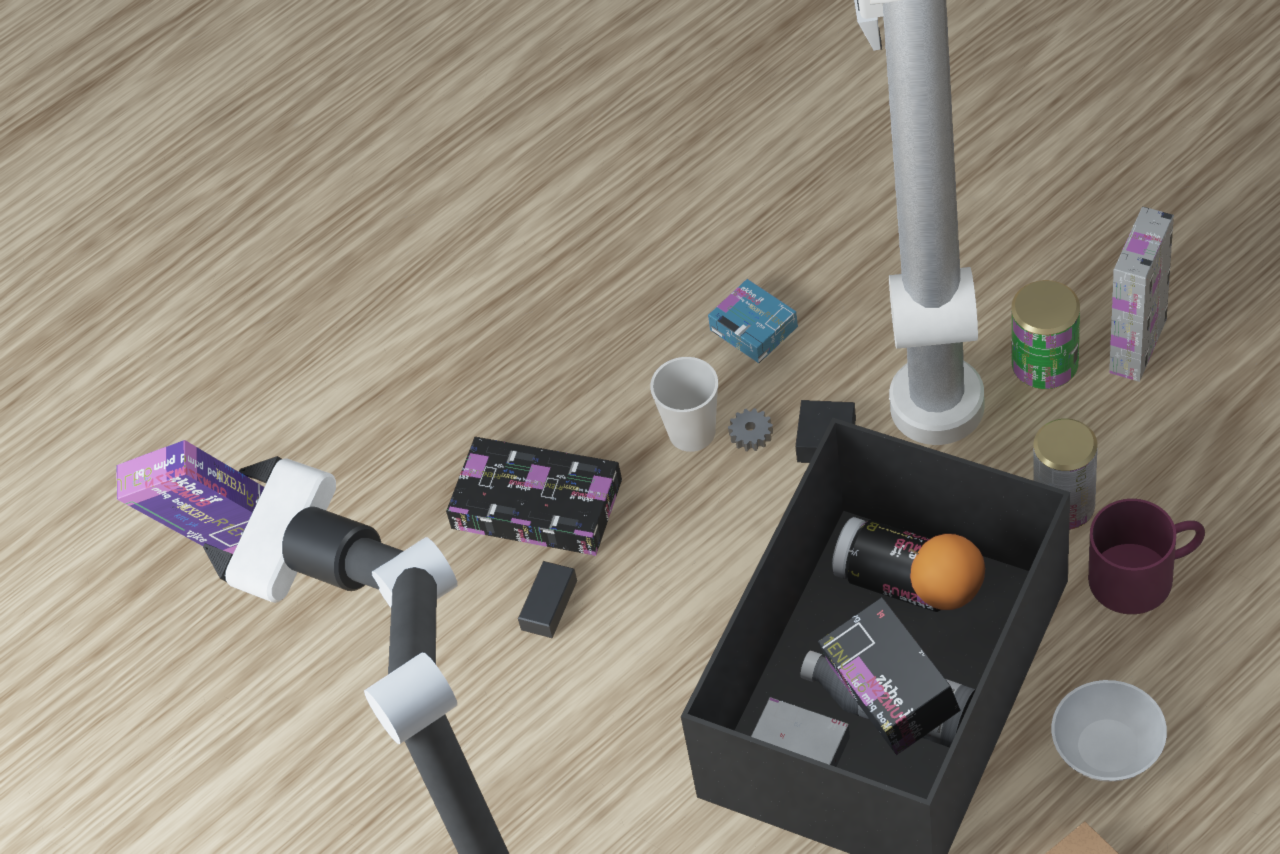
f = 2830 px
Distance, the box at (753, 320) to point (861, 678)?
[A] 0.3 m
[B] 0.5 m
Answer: B
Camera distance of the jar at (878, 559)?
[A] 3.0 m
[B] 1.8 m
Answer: A
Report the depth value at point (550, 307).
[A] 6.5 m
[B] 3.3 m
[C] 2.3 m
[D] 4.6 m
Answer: B
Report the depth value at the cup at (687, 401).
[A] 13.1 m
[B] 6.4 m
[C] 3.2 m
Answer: C
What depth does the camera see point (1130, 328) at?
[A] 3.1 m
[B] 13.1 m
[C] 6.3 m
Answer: A
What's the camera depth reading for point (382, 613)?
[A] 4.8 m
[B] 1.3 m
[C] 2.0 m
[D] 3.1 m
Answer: D
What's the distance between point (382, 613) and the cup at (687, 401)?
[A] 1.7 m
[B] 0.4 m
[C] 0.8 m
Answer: B
